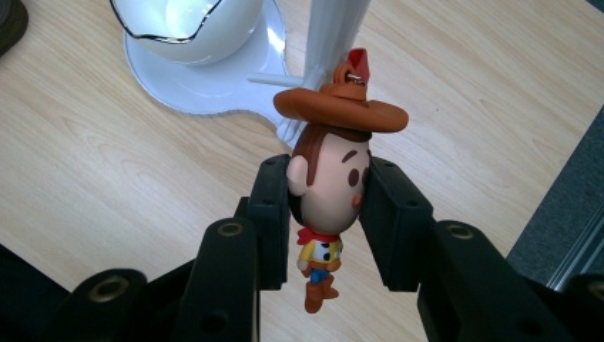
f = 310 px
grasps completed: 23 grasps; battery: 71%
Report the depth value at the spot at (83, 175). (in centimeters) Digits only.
32.5
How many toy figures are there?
There is one toy figure.
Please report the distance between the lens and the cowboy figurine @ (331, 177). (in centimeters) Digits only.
9.1
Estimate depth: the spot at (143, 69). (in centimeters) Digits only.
31.9
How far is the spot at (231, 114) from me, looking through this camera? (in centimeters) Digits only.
33.4
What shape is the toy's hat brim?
The hat brim is round.
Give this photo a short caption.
Gripper holding a cowboy figurine
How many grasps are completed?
23 grasps have been completed.
